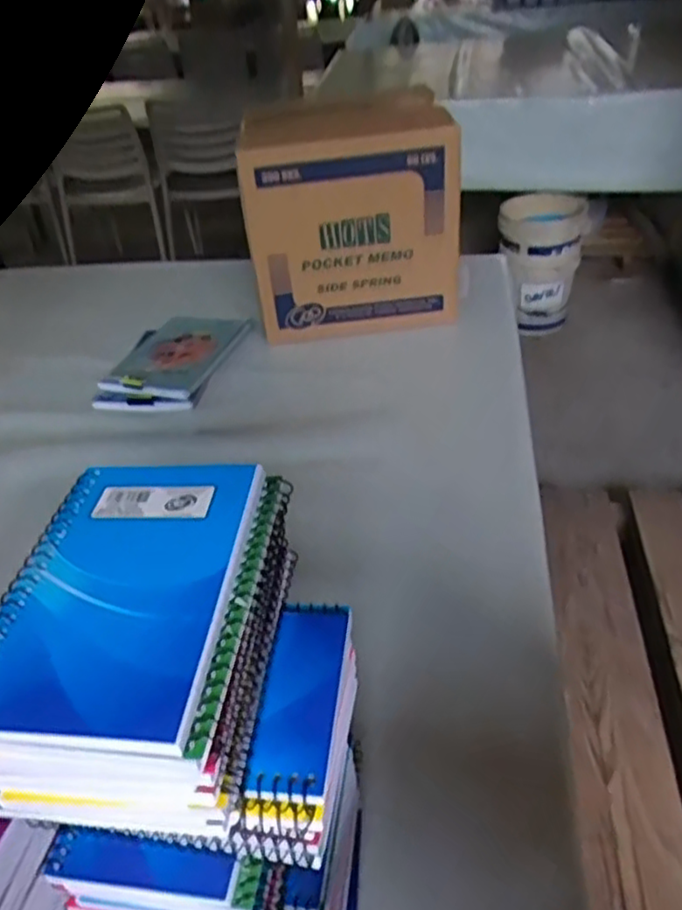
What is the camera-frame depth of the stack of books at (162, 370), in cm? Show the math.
Opposite edges: (93, 407), (249, 321)
Physical size across the view ~ 27.2 cm
Size in pixels = sqrt((249 - 93)**2 + (407 - 321)**2) = 178 px
Focal length ~ 690 px
Distance from the camera = focal length * physical size / size in pixels = 690 * 27.2 / 178 = 105.4 cm
